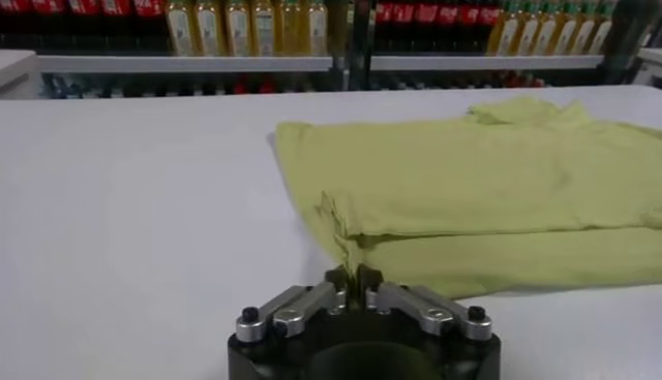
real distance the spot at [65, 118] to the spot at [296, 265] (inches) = 14.4
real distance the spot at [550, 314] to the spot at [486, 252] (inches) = 2.2
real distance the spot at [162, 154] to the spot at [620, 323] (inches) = 16.0
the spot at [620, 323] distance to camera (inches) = 8.7
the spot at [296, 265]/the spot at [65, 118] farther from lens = spot at [65, 118]
